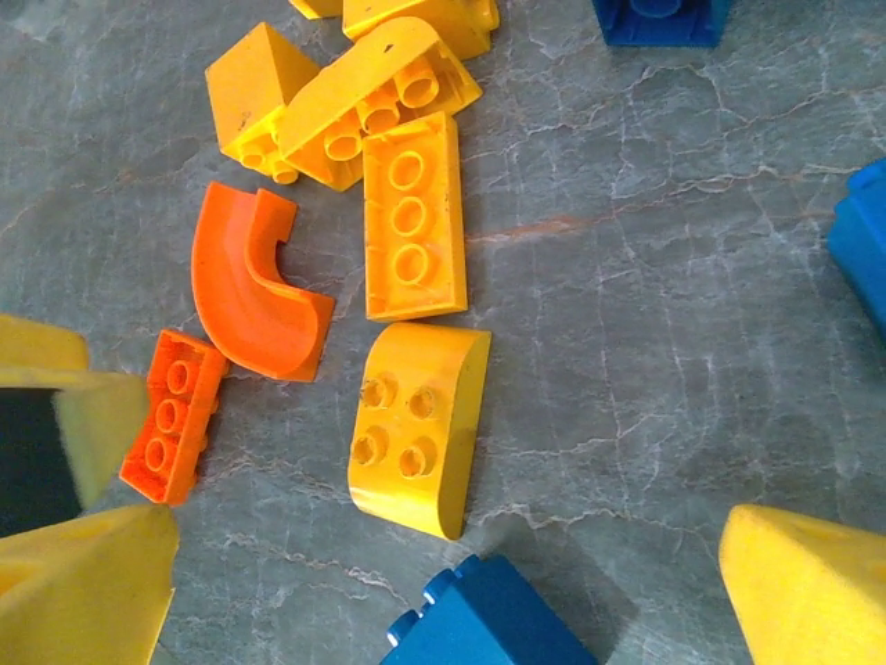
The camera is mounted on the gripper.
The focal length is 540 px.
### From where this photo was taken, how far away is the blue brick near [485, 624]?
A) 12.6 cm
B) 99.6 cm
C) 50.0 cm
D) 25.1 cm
A) 12.6 cm

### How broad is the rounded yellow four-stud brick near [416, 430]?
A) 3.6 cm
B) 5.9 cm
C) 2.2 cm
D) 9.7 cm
A) 3.6 cm

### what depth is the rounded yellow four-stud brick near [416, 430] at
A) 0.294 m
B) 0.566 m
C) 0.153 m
C) 0.153 m

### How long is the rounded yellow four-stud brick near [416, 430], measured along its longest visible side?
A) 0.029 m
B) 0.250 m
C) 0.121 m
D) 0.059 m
D) 0.059 m

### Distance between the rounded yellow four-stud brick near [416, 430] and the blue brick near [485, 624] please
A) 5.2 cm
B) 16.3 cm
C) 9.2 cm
A) 5.2 cm

